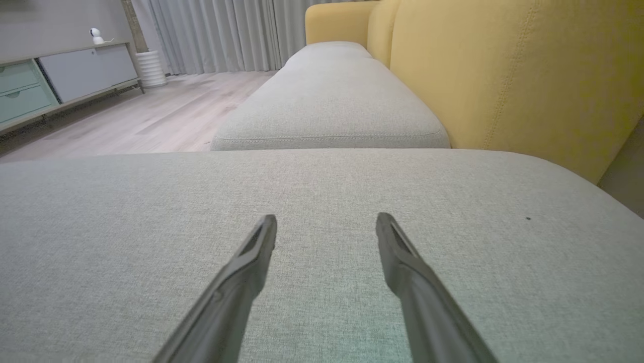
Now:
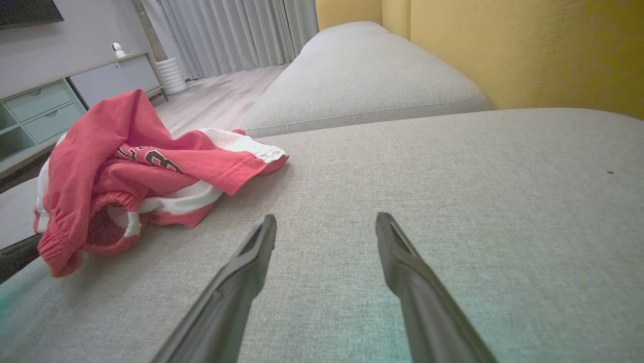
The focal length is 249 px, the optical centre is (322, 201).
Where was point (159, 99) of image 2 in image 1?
[135, 90]
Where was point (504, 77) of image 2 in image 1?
[463, 117]
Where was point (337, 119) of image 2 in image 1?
[310, 139]
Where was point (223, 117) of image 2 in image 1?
[201, 118]
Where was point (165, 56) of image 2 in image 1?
[146, 48]
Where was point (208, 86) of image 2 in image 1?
[189, 84]
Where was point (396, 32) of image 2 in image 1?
[377, 58]
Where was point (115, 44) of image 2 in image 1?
[94, 30]
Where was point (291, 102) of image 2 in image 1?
[268, 117]
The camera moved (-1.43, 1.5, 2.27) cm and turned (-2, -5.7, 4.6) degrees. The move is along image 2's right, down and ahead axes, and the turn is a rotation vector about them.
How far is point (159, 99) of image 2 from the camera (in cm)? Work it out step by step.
Match in image 1: (135, 90)
Lens distortion: small
Without the rotation = (135, 90) rotated by (2, 5.7, -4.6) degrees = (161, 101)
Parallax in x = 161 - 159 = 2 px, too small to triangulate
Estimated depth ≈ 278.6 cm
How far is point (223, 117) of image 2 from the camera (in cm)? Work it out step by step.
Match in image 1: (201, 118)
Lens distortion: small
Without the rotation = (201, 118) rotated by (2, 5.7, -4.6) degrees = (223, 121)
Parallax in y = 121 - 117 = 4 px, too small to triangulate
Estimated depth ≈ 177.1 cm
